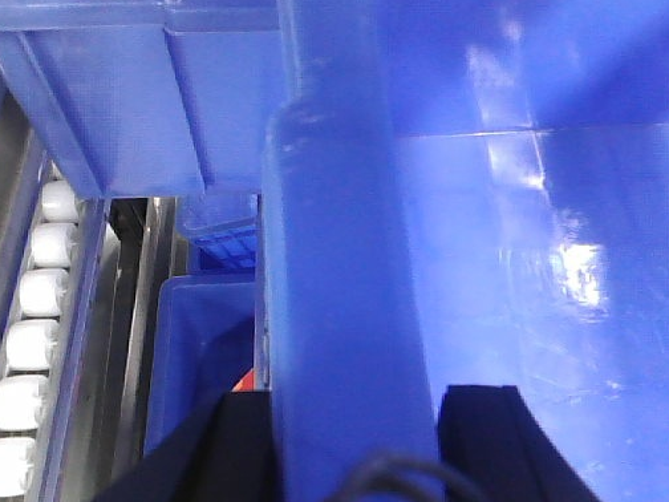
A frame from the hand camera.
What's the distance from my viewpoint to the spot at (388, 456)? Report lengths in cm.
9.0
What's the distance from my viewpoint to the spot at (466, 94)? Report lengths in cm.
29.3
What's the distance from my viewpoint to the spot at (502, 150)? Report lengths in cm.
31.2
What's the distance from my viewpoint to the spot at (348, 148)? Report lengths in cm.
12.6
